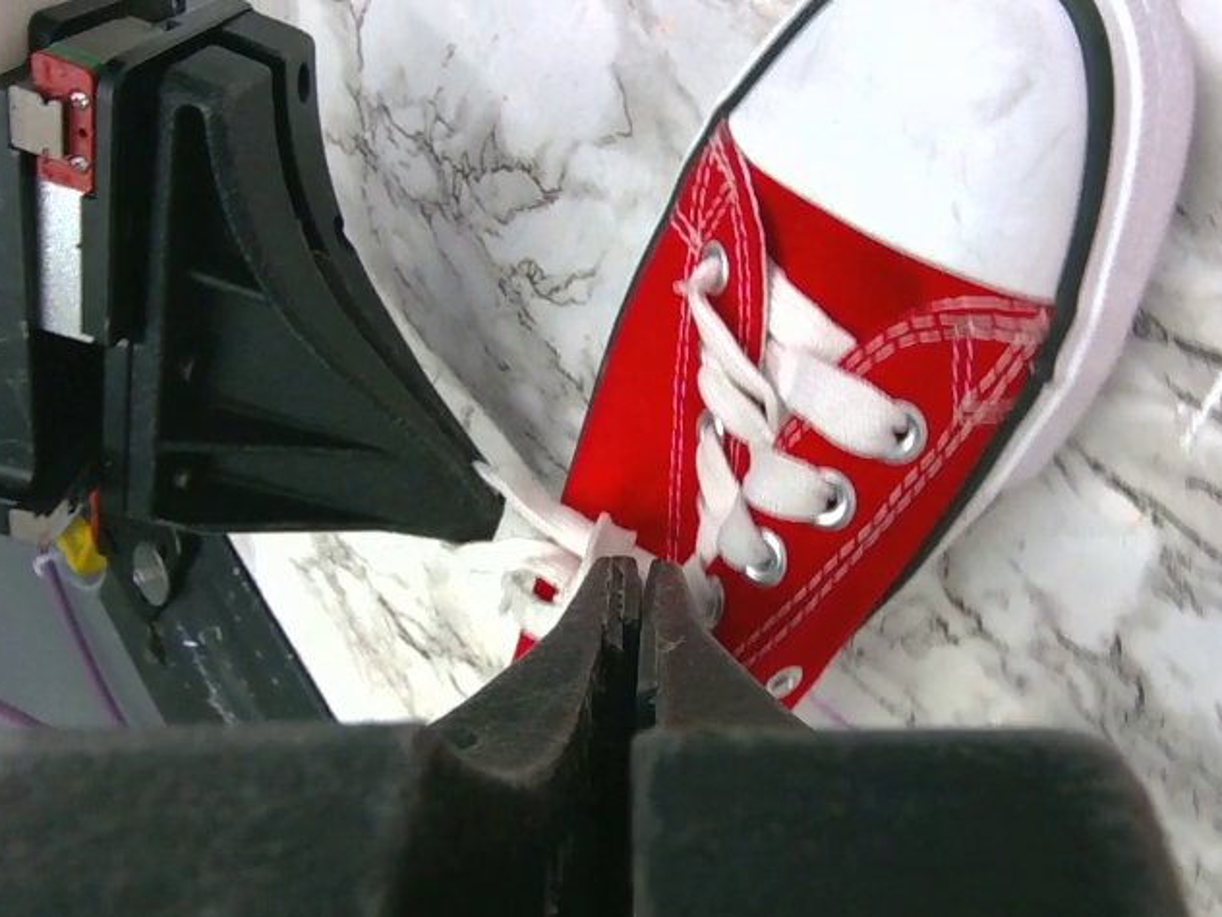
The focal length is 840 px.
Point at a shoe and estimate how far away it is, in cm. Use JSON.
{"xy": [872, 327], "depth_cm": 13.2}
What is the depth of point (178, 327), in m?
0.16
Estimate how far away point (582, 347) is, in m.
0.23
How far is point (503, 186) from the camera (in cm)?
23.1
